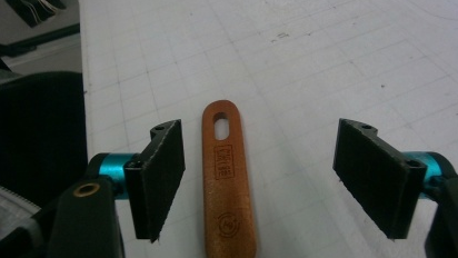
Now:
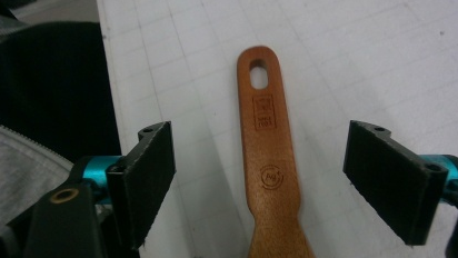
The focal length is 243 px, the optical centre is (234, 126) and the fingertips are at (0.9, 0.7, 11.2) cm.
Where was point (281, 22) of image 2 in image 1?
[244, 78]
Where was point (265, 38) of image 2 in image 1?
[229, 92]
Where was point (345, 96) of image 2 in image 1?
[300, 144]
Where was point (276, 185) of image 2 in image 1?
[233, 233]
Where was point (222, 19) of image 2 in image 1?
[192, 76]
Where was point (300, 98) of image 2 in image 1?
[259, 147]
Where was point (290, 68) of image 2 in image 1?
[251, 119]
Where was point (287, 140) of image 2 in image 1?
[244, 188]
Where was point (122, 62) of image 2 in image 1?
[100, 115]
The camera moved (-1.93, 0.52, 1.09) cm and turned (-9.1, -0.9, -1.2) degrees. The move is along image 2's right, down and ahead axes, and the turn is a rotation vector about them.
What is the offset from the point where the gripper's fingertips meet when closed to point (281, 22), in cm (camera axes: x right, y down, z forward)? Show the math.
In image 1: (244, 78)
Lens distortion: small
With the camera's turn undone = (244, 78) rotated by (9.1, 0.9, 1.2) degrees = (250, 36)
Shift in x = 250 − 281 = -31 px
Pixels from centre = 250 − 234 = 16 px
Depth = (focal length × move right − pixels from centre × move ahead) / shift = (243 × (-1.93) − 16 × 1.09) / (-31) = (-468.99 − 17.44) / (-31) = -486.43 / (-31) = 15.7 cm
Right of the camera = (x − centre x) × depth / focal length = (281 − 234) × 15.7 / 243 = 3.0 cm
Down from the camera = (y − centre y) × depth / focal length = (22 − 126) × 15.7 / 243 = -6.7 cm
From the fingertips = (right, down, depth) − fingertips = (3.0, -6.7, 15.7) − (0.9, 0.7, 11.2) = (2.1, -7.4, 4.5) cm
Between the fingers? no
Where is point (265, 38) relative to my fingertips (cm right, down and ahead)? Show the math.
In image 1: (229, 92)
Lens distortion: small
With the camera's turn undone = (229, 92) rotated by (9.1, 0.9, 1.2) degrees = (234, 51)
Shift in x = 234 − 265 = -31 px
Pixels from centre = 234 − 234 = 0 px
Depth = (focal length × move right − pixels from centre × move ahead) / shift = (243 × (-1.93) − 0 × 1.09) / (-31) = (-468.99 − 0) / (-31) = -468.99 / (-31) = 15.1 cm
Right of the camera = (x − centre x) × depth / focal length = (265 − 234) × 15.1 / 243 = 1.9 cm
Down from the camera = (y − centre y) × depth / focal length = (38 − 126) × 15.1 / 243 = -5.5 cm
From the fingertips = (right, down, depth) − fingertips = (1.9, -5.5, 15.1) − (0.9, 0.7, 11.2) = (1.0, -6.2, 3.9) cm
Between the fingers? no
